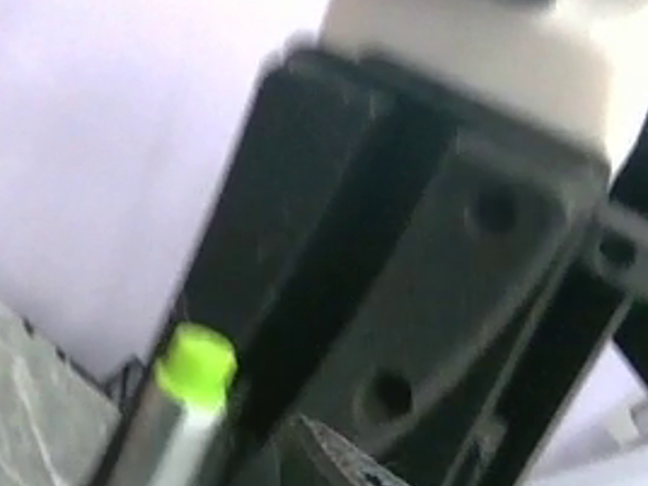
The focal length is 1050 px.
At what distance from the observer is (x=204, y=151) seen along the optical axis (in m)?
0.661

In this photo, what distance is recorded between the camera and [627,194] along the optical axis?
0.257 m

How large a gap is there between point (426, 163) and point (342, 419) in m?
0.045

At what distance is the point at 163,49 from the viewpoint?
0.631 meters

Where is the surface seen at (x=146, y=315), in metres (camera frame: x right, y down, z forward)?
(-0.123, 0.050, 0.708)

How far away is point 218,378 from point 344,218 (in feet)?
0.143

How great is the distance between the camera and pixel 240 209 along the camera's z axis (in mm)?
180

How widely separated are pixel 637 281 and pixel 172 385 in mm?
79

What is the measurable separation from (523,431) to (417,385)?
0.041 meters

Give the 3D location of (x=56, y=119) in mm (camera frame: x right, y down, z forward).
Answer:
(-168, -78, 643)

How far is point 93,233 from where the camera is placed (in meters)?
0.677

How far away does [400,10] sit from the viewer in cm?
19.6

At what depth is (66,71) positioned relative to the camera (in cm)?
63.1

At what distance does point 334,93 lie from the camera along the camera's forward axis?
177mm

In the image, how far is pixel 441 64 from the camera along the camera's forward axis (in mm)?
194

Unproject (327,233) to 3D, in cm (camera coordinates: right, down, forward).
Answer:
(0.0, -0.1, 17.8)
